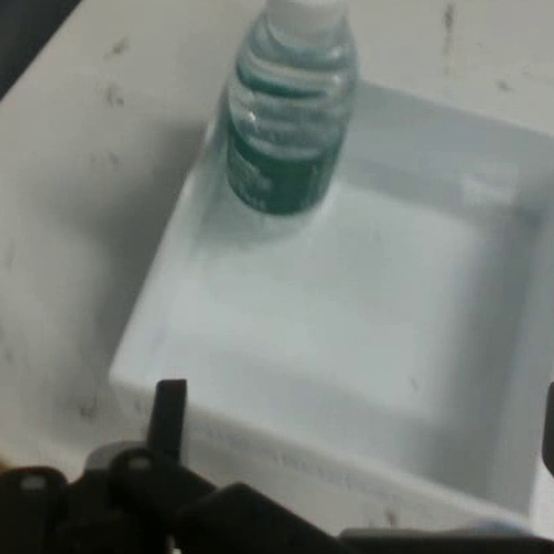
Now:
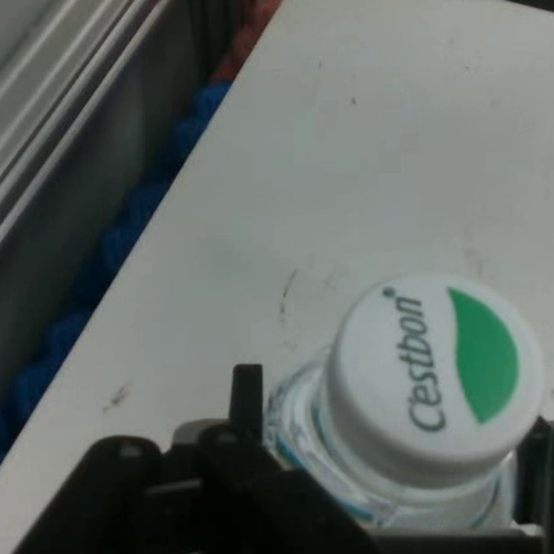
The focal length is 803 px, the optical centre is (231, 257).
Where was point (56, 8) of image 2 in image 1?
out of view
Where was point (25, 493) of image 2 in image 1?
[33, 113]
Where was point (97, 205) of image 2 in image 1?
out of view
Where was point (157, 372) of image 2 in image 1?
[156, 33]
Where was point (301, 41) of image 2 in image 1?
out of view
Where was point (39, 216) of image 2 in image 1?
out of view
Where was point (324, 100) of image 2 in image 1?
out of view
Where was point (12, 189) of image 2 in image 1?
out of view
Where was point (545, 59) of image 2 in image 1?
out of view
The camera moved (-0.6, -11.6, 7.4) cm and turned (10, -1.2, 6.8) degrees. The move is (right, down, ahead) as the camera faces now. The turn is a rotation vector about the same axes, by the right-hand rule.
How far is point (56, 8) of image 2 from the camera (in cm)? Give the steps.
In image 1: out of view, so can't triangulate
Estimated depth ≈ 69.3 cm
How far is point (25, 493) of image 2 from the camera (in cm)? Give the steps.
In image 1: (33, 113)
Lens distortion: small
Corrected for the turn = (33, 113) rotated by (-10, 1.2, -6.8) degrees = (46, 278)
Parallax in y = 278 − 493 = -215 px
Pixels from centre = 278 − 257 = 21 px
Depth = (focal length × move down − pixels from centre × move ahead) / parallax = (803 × (-11.6) − 21 × 7.4) / (-215) = (-9314.8 − 155.4) / (-215) = -9470.2 / (-215) = 44.0 cm
